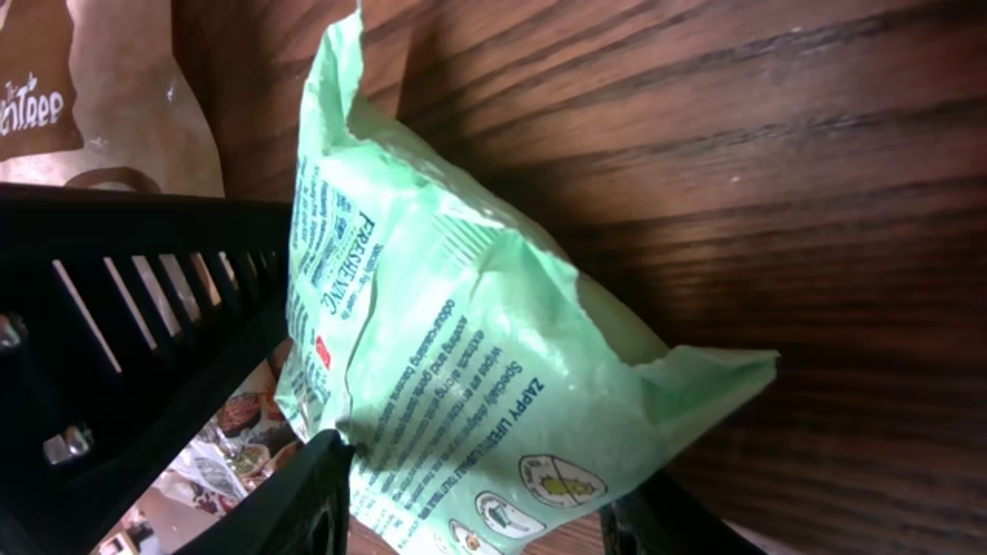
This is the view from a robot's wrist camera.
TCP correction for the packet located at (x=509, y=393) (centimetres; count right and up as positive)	[0.3, 2.8]
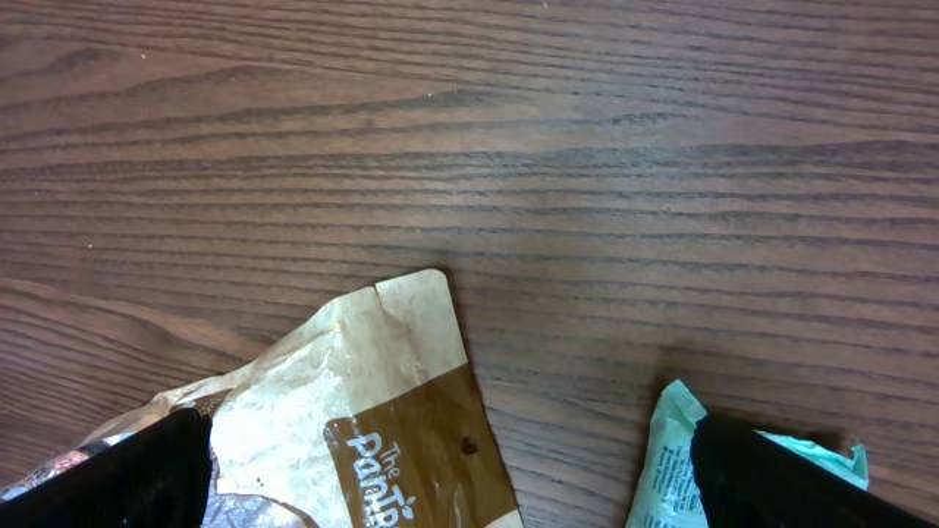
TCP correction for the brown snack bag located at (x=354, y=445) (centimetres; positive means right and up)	[-4.2, -6.7]
